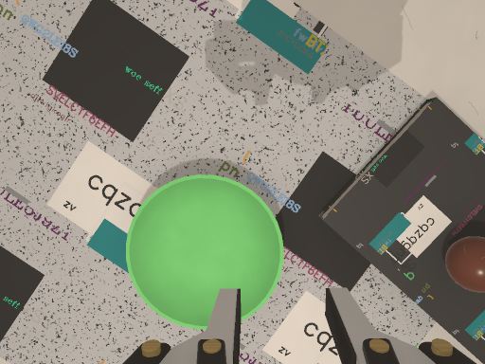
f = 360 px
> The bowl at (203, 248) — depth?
0.319 metres
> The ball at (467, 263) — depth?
0.267 metres
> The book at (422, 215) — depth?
0.300 metres
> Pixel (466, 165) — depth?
0.296 metres
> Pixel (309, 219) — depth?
0.319 metres
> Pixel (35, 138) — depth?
0.316 metres
